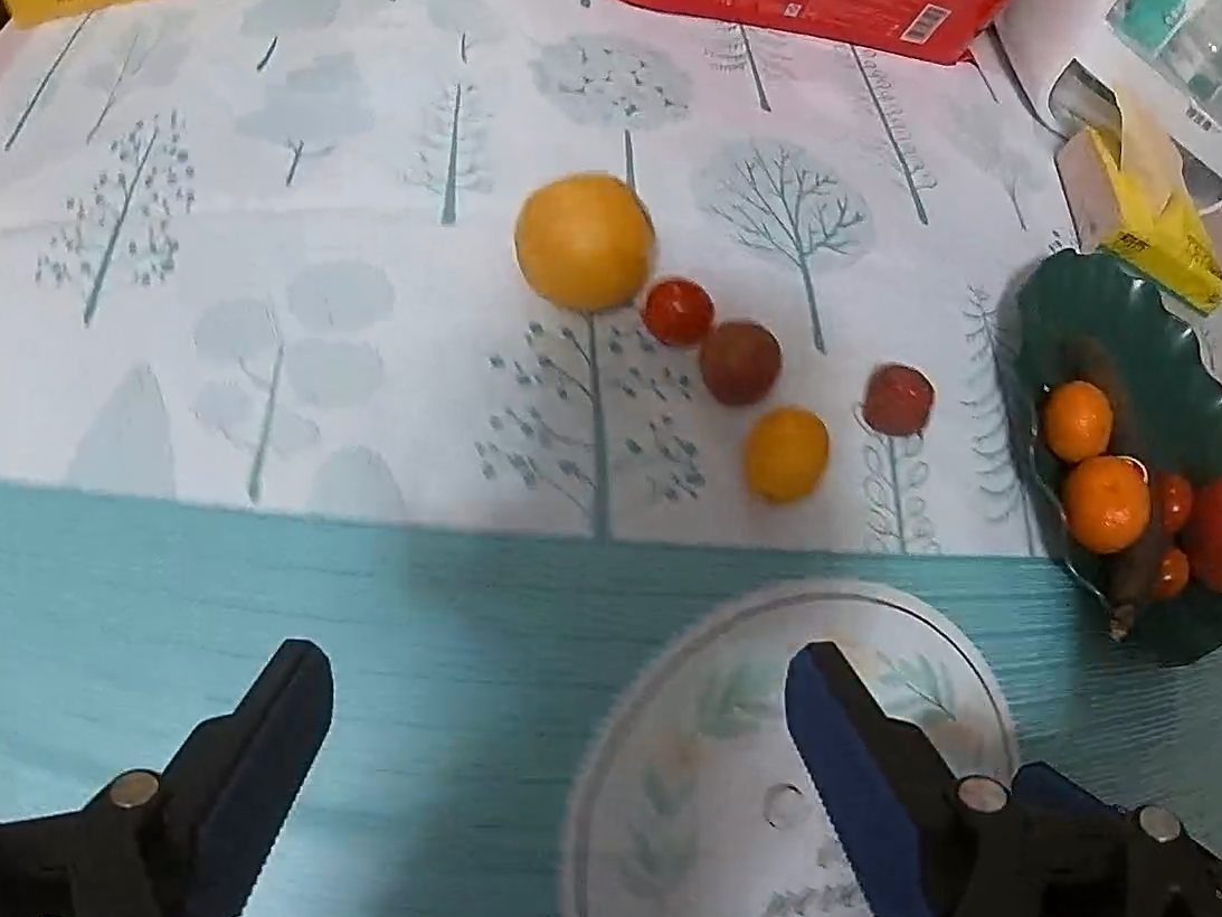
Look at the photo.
(1) What's smaller in real life, the brown fruit at (737,356) or the big yellow-orange fruit at (583,229)?
Solution: the brown fruit
(2) Is the big yellow-orange fruit at (583,229) found to the left or right of the orange at (1104,492) in this wrist-cam image?
Solution: left
(3) Which way in the image, up or down, should the robot move the orange at (1104,492) to put it at the big yellow-orange fruit at (583,229)?
Solution: up
(4) Judging by the photo, is the orange at (1104,492) more to the left or more to the right than the brown fruit at (737,356)?
Solution: right
